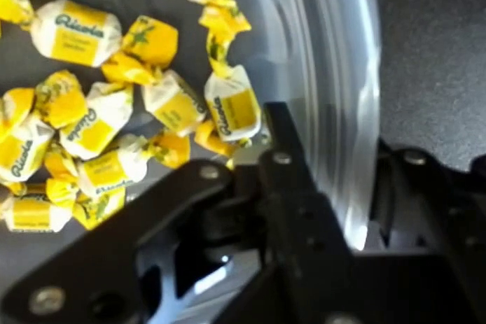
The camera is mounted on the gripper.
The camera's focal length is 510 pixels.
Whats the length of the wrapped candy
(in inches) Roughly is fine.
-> 1 inch
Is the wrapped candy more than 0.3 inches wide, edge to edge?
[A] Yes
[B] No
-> A
